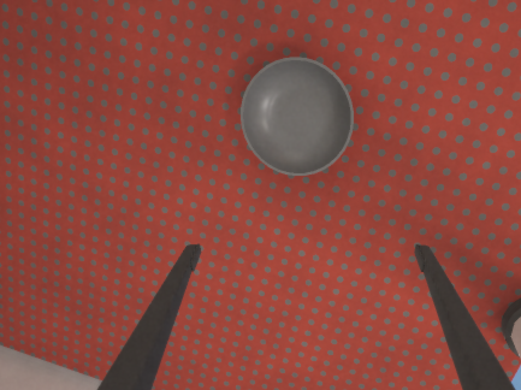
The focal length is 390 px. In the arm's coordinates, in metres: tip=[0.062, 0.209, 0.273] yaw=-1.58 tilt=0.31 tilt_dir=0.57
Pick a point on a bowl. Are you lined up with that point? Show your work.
Bowl: at (296, 116)
Going straight down, the gripper lands at: (351, 151)
Error right in the picture ≈ -0.064 m
Error up in the picture ≈ 0.038 m
Picture right, in the arm's axes = (cos(yaw), sin(yaw)) = (cos(-1.58), sin(-1.58)) = (-0.009, -1.000)
Picture up, in the arm's axes = (-sin(yaw), cos(yaw)) = (1.000, -0.009)
Move = error right * picture right + error up * picture up = -0.064 * (-0.009, -1.000) + 0.038 * (1.000, -0.009) = (0.039, 0.064) m
New position = tip + move = (0.062, 0.209) + (0.039, 0.064) = (0.101, 0.273) m
Distance to move = sqrt(0.039^2 + 0.064^2) = 0.075 m
Lined up (within 0.02 m)? 0.075 >= 0.02, so no
